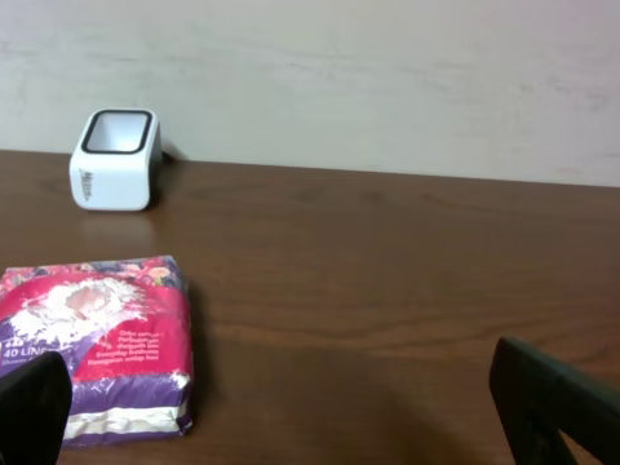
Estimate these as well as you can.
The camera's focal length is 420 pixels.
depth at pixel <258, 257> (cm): 41.4
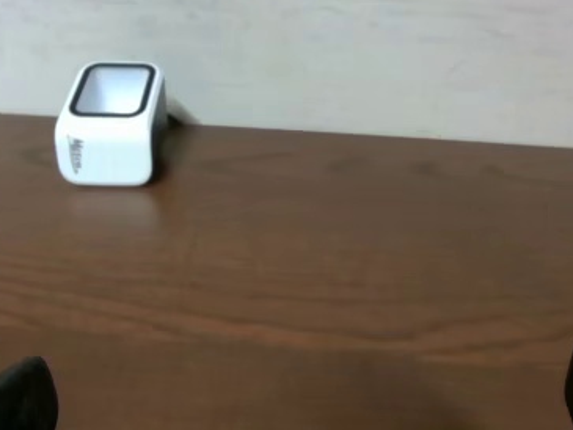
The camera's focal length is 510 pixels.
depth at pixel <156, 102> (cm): 48.8
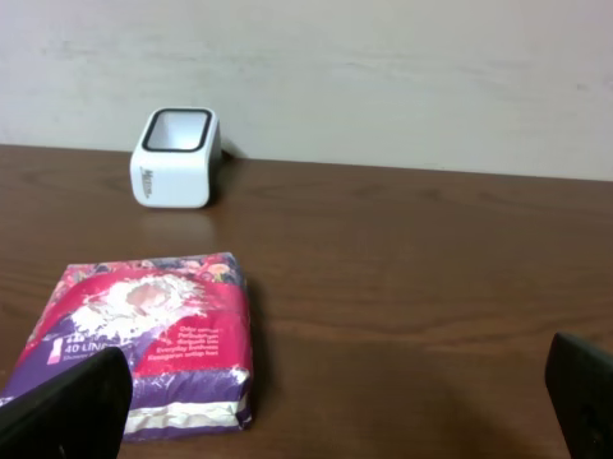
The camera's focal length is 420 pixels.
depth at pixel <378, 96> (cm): 55.6
